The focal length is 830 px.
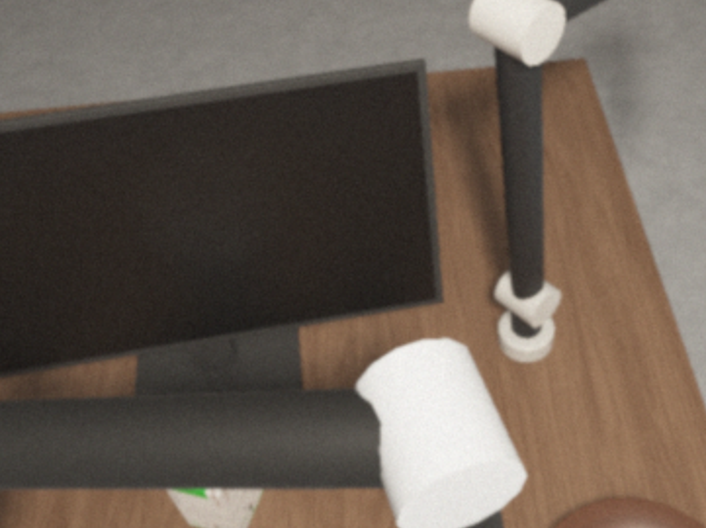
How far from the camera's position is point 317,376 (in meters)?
1.121

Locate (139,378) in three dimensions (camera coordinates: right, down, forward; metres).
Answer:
(-0.281, 0.151, 1.146)

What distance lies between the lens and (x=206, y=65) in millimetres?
2858

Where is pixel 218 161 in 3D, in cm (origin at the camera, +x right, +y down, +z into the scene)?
(-13.5, -10.4, 84.7)

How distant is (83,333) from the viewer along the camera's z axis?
1.034m

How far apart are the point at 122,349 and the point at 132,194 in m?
0.270

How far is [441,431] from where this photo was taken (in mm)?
383

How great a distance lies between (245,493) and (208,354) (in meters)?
0.210

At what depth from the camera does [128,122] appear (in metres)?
0.799

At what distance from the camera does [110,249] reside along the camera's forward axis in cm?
92.9

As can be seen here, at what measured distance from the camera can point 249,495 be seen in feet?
3.243

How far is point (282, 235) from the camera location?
3.083 ft

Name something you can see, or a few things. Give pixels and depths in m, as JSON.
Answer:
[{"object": "monitor", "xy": [147, 229], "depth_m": 0.911}]
